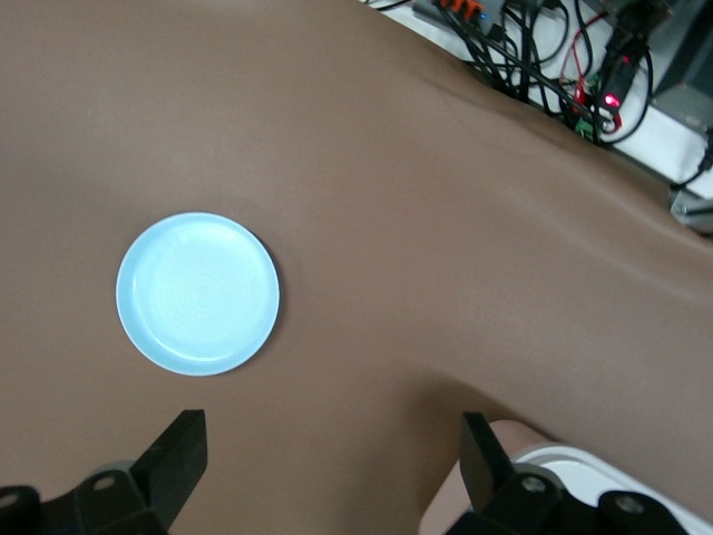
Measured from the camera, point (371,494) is fifty-two centimetres away.
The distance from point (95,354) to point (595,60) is sixty-nine centimetres.
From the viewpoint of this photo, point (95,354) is fifty centimetres away.
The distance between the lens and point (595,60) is fifty-one centimetres.
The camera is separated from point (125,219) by fifty centimetres.
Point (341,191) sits fifty-one centimetres from the camera.
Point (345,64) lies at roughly fifty-one centimetres from the camera.
